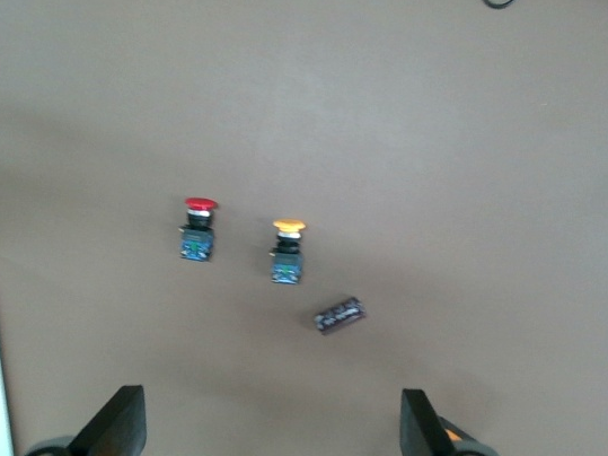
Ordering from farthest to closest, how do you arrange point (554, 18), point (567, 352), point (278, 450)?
point (278, 450) > point (567, 352) > point (554, 18)

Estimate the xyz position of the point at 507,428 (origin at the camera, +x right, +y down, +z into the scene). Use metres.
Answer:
(0.281, 0.277, 0.589)

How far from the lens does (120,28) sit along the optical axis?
22.16 inches

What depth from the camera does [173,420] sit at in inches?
24.61

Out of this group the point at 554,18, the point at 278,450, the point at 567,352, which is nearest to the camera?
the point at 554,18

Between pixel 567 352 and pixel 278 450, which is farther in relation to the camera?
pixel 278 450

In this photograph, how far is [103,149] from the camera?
1.915 ft

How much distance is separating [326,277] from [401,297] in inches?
4.04

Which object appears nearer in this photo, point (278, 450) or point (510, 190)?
point (510, 190)

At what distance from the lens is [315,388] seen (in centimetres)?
60.3

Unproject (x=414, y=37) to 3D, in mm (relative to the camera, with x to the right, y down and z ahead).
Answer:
(135, -232, 537)

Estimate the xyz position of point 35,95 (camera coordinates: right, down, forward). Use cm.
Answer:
(-35.6, -17.6, 58.1)

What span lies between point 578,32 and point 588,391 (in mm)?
460

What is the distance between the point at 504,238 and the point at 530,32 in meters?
0.25

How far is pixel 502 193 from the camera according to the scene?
552mm

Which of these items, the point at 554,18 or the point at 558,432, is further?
the point at 558,432

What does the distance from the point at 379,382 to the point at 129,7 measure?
1.940 feet

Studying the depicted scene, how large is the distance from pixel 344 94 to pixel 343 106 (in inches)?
0.60

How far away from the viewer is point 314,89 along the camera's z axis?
554 millimetres

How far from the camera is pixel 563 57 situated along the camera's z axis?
527 mm

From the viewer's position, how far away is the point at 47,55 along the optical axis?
0.57m

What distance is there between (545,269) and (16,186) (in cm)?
71.8

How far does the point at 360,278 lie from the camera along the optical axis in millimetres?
579
